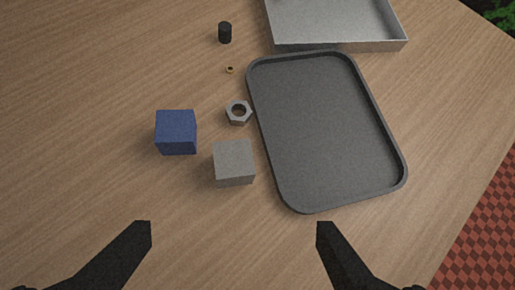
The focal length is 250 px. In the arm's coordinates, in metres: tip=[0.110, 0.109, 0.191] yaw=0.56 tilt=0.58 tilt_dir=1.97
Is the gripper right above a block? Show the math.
Block: pixel (233, 163)
Where the gripper would land: (230, 239)
Error right in the picture ≈ -0.001 m
Error up in the picture ≈ 0.063 m
Picture right, in the arm's axes = (cos(yaw), sin(yaw)) = (cos(0.56), sin(0.56)) = (0.847, 0.531)
Picture up, in the arm's axes = (-sin(yaw), cos(yaw)) = (-0.531, 0.847)
Move = error right * picture right + error up * picture up = -0.001 * (0.847, 0.531) + 0.063 * (-0.531, 0.847) = (-0.034, 0.053) m
Goal = tip + move = (0.110, 0.109) + (-0.034, 0.053) = (0.076, 0.162) m
Distance to move = sqrt((-0.034)^2 + 0.053^2) = 0.063 m
Lined up (within 0.02 m)? 0.063 >= 0.02, so no
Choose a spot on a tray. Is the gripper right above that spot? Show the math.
Tray: pixel (322, 130)
Where the gripper would land: (230, 239)
Error right in the picture ≈ 0.100 m
Error up in the picture ≈ 0.117 m
Picture right, in the arm's axes = (cos(yaw), sin(yaw)) = (cos(0.56), sin(0.56)) = (0.847, 0.531)
Picture up, in the arm's axes = (-sin(yaw), cos(yaw)) = (-0.531, 0.847)
Move = error right * picture right + error up * picture up = 0.100 * (0.847, 0.531) + 0.117 * (-0.531, 0.847) = (0.023, 0.152) m
Goal = tip + move = (0.110, 0.109) + (0.023, 0.152) = (0.133, 0.261) m
Distance to move = sqrt(0.023^2 + 0.152^2) = 0.154 m
Lined up (within 0.02 m)? 0.154 >= 0.02, so no
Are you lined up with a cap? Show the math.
Cap: pixel (224, 32)
Where the gripper would land: (230, 239)
Error right in the picture ≈ -0.017 m
Error up in the picture ≈ 0.235 m
Picture right, in the arm's axes = (cos(yaw), sin(yaw)) = (cos(0.56), sin(0.56)) = (0.847, 0.531)
Picture up, in the arm's axes = (-sin(yaw), cos(yaw)) = (-0.531, 0.847)
Move = error right * picture right + error up * picture up = -0.017 * (0.847, 0.531) + 0.235 * (-0.531, 0.847) = (-0.139, 0.190) m
Goal = tip + move = (0.110, 0.109) + (-0.139, 0.190) = (-0.029, 0.299) m
Distance to move = sqrt((-0.139)^2 + 0.190^2) = 0.235 m
Lined up (within 0.02 m)? 0.235 >= 0.02, so no
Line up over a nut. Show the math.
Nut: pixel (240, 107)
Where the gripper would land: (230, 239)
Error right in the picture ≈ 0.005 m
Error up in the picture ≈ 0.140 m
Picture right, in the arm's axes = (cos(yaw), sin(yaw)) = (cos(0.56), sin(0.56)) = (0.847, 0.531)
Picture up, in the arm's axes = (-sin(yaw), cos(yaw)) = (-0.531, 0.847)
Move = error right * picture right + error up * picture up = 0.005 * (0.847, 0.531) + 0.140 * (-0.531, 0.847) = (-0.070, 0.121) m
Goal = tip + move = (0.110, 0.109) + (-0.070, 0.121) = (0.040, 0.230) m
Distance to move = sqrt((-0.070)^2 + 0.121^2) = 0.140 m
Lined up before moving (within 0.02 m)? 0.140 >= 0.02, so no
